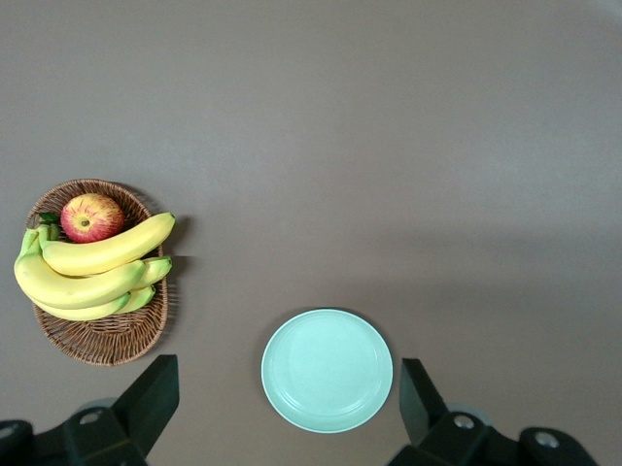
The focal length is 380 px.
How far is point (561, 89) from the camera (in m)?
0.536
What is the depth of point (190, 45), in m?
0.539
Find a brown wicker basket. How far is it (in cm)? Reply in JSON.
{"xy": [113, 340], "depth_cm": 58.5}
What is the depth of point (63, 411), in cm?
61.2
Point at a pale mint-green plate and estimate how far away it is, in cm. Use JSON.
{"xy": [327, 366], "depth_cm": 58.9}
